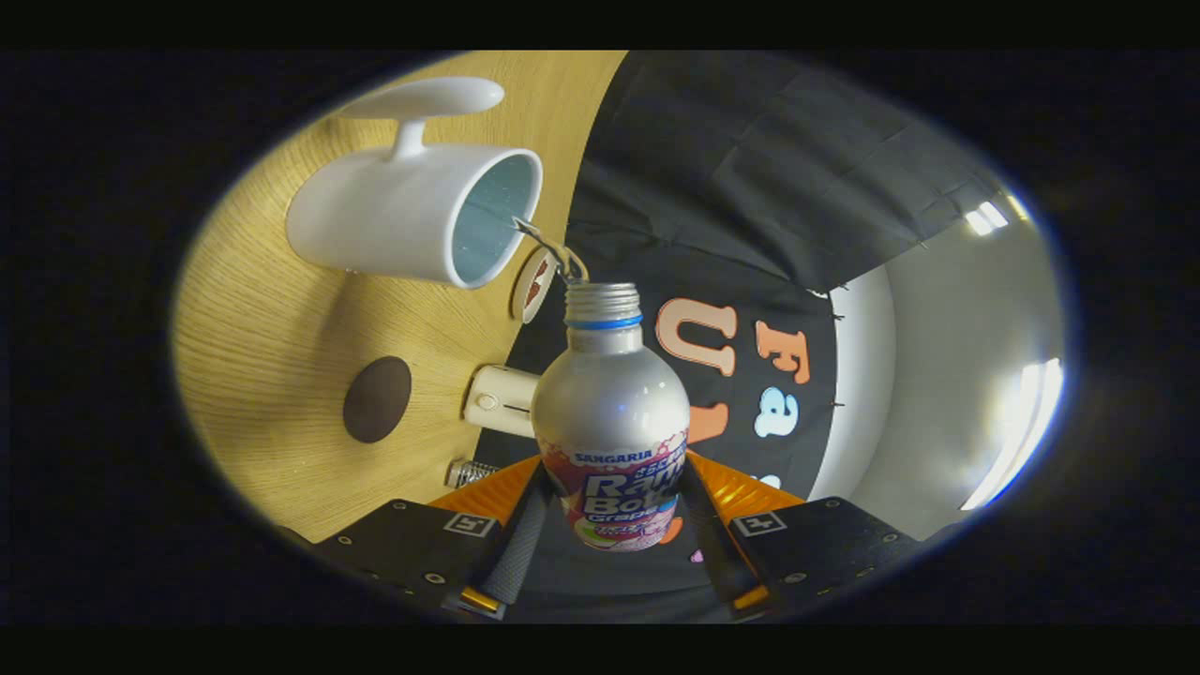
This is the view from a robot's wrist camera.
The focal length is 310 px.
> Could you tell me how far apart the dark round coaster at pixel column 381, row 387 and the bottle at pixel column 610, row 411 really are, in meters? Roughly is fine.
It's about 0.25 m.
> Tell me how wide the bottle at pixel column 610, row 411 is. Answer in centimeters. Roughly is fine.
It measures about 6 cm.
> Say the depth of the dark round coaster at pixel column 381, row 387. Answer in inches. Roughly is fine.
Approximately 9 in.
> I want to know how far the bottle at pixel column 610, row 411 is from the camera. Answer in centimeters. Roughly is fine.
Close to 10 cm.
